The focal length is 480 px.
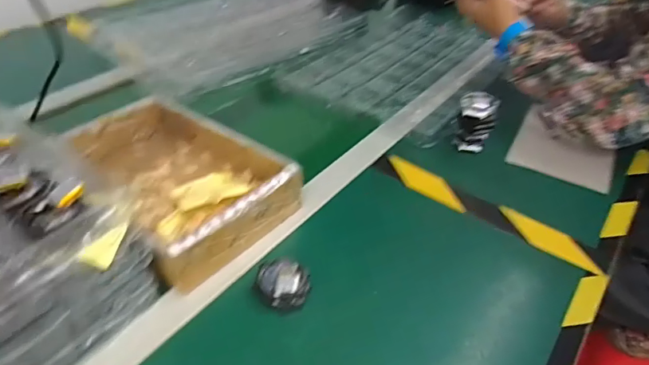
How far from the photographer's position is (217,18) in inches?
37.70

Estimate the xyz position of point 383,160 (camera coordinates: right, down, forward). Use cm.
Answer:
(8.0, -3.0, 65.3)

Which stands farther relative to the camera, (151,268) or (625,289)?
(625,289)

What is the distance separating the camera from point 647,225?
2.364ft

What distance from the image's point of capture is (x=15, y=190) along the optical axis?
0.394m

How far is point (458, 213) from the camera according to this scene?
0.581 meters

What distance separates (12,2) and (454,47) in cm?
136.8

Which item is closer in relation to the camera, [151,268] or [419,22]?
[151,268]

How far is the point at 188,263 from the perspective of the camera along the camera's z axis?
46.0 cm

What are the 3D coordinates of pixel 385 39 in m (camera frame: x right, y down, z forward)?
(0.120, -0.282, 0.946)

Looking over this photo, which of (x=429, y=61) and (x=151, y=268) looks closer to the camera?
(x=151, y=268)

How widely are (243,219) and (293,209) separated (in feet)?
0.285

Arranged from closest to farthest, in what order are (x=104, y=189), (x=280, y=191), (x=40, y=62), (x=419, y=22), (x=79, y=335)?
(x=79, y=335)
(x=280, y=191)
(x=104, y=189)
(x=40, y=62)
(x=419, y=22)

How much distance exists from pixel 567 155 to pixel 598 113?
80 mm

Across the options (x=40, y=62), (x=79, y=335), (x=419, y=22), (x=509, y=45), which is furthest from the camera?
(x=419, y=22)

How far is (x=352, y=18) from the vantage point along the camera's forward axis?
969 mm

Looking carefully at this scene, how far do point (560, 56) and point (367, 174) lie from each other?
311mm

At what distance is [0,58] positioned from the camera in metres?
0.792

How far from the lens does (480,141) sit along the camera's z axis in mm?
666

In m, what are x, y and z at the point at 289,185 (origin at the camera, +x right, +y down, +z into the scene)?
(-0.039, 0.003, 0.531)

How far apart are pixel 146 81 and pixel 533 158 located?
62.1 centimetres

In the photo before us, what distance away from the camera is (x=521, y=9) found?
76.2cm

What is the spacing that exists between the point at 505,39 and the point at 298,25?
0.407 metres
